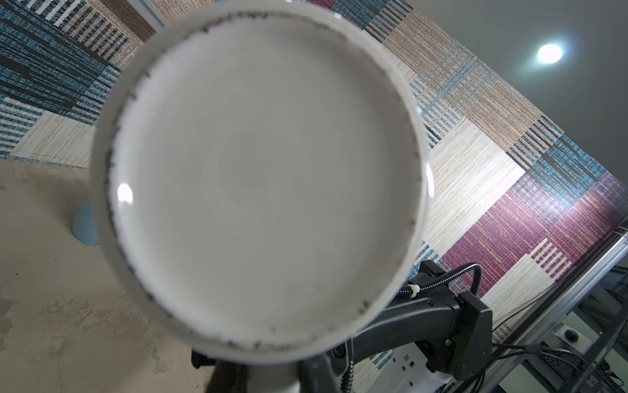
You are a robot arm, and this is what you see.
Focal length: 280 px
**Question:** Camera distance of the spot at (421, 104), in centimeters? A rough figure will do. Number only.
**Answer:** 81

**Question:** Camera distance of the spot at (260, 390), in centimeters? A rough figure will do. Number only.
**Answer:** 7

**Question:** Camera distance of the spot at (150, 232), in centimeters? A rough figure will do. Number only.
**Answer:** 6

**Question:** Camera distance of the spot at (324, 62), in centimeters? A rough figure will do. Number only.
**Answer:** 6

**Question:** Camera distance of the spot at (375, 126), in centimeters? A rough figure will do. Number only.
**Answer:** 7

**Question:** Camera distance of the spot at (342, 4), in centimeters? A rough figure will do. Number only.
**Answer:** 83

